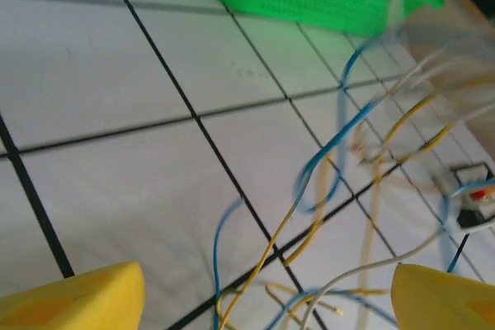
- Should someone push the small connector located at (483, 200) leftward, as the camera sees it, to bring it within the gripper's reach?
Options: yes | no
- yes
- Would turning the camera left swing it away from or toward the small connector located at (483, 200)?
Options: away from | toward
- away from
